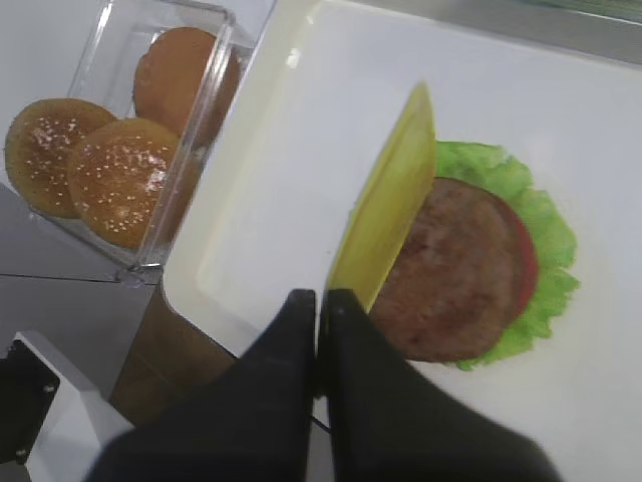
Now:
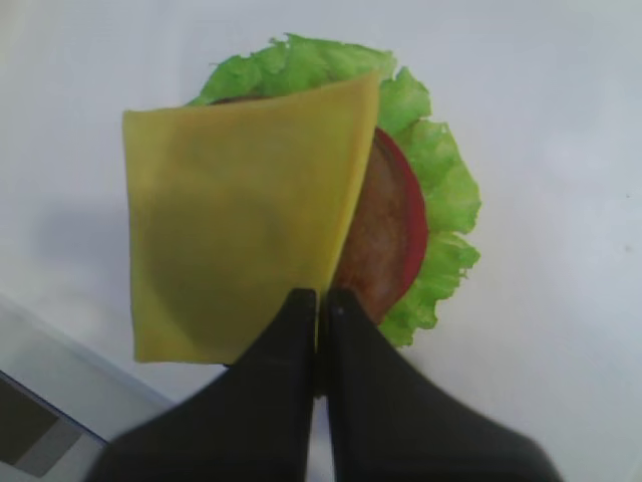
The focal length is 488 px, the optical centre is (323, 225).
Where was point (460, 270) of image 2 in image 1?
[565, 294]
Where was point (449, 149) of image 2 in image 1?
[549, 208]
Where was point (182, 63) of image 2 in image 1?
[356, 164]
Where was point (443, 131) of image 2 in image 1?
[543, 195]
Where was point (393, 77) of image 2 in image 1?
[504, 162]
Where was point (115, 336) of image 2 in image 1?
hidden
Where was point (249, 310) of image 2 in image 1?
[410, 317]
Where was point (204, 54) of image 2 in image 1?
[370, 157]
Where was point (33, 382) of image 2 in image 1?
hidden
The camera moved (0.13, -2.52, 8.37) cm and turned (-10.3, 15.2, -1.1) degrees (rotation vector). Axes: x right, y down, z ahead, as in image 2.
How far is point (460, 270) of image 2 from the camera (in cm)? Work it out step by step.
In image 1: (565, 294)
Lens distortion: small
With the camera's turn undone = (565, 294) rotated by (10.3, -15.2, 1.1) degrees = (417, 206)
Parallax in y = 206 - 270 = -64 px
Pixels from centre = 206 - 225 = -19 px
Depth = (focal length * move down - pixels from centre * move ahead) / parallax = (488 * (-2.52) - (-19) * 8.37) / (-64) = (-1229.76 - (-159.03)) / (-64) = -1070.73 / (-64) = 16.7 cm
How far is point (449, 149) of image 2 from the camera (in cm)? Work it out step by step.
In image 1: (549, 208)
Lens distortion: small
With the camera's turn undone = (549, 208) rotated by (10.3, -15.2, 1.1) degrees = (410, 126)
Parallax in x = 410 - 449 = -39 px
Pixels from centre = 410 - 323 = 87 px
Depth = (focal length * move right - pixels from centre * move ahead) / parallax = (488 * 0.13 - 87 * 8.37) / (-39) = (63.44 - 728.19) / (-39) = -664.75 / (-39) = 17.0 cm
